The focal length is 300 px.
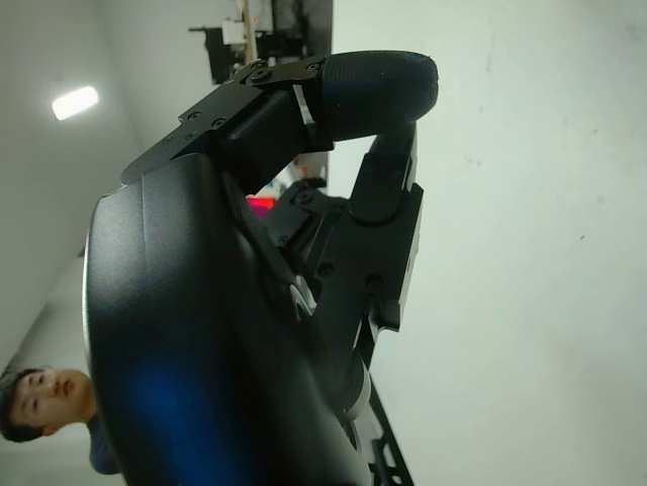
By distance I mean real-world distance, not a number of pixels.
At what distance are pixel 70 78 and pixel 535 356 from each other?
156.59 inches

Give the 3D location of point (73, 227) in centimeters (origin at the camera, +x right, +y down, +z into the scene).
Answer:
(-231.0, -7.4, 284.6)

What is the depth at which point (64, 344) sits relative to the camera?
101.64 inches

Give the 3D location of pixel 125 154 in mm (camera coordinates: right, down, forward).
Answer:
(-2249, -955, 3551)

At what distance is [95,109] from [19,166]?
3.579ft

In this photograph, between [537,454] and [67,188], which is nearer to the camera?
[537,454]

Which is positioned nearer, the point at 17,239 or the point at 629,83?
the point at 629,83

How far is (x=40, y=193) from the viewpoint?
254.7cm

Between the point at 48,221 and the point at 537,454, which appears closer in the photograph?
the point at 537,454

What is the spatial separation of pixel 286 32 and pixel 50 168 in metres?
2.978

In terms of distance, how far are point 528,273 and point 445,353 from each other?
180 mm

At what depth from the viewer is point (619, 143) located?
6.21 inches

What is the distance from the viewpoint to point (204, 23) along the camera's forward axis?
3520 millimetres

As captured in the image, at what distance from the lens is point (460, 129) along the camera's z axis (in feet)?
0.924

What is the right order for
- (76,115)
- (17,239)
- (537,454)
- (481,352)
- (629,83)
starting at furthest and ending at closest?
(76,115), (17,239), (481,352), (537,454), (629,83)

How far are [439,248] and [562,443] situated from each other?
0.641 ft

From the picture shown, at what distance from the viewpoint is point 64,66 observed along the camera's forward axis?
2780 mm

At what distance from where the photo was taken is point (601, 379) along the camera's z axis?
0.188m

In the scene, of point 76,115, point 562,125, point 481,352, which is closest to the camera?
point 562,125

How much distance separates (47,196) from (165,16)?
2404 mm

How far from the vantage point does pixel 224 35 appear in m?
3.582

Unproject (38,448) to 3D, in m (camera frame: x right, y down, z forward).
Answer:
(-2.002, 1.539, 2.078)

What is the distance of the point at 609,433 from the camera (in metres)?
0.185
